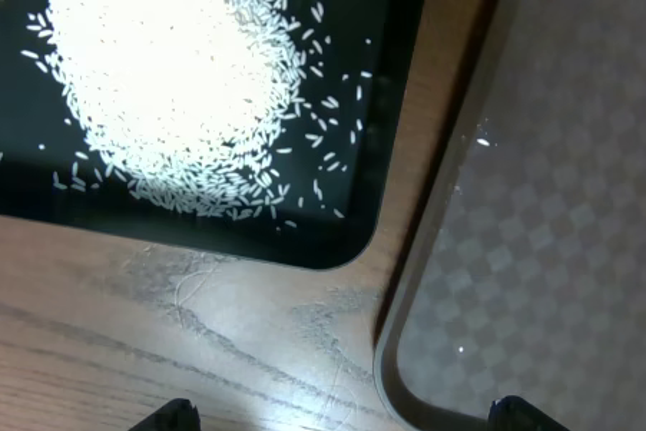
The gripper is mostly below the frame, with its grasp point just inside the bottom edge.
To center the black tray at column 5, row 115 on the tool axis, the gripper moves 15.9 cm left and 3.7 cm up.
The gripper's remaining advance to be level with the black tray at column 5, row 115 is 15.5 cm.
